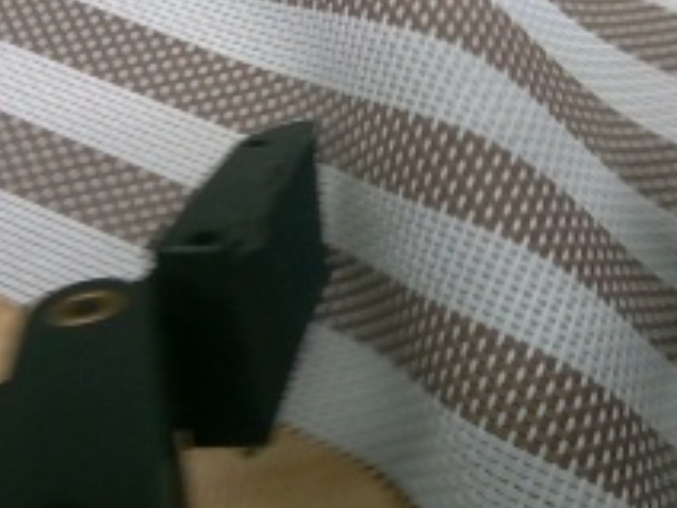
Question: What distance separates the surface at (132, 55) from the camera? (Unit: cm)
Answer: Approximately 15.6 cm.

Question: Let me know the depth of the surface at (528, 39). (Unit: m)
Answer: Approximately 0.135 m.

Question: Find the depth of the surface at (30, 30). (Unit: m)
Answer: Approximately 0.161 m.

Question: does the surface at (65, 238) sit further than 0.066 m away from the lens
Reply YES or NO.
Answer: YES.

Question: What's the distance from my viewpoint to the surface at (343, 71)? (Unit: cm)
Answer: Approximately 12.9 cm.

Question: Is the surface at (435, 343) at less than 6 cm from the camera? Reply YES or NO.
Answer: NO.

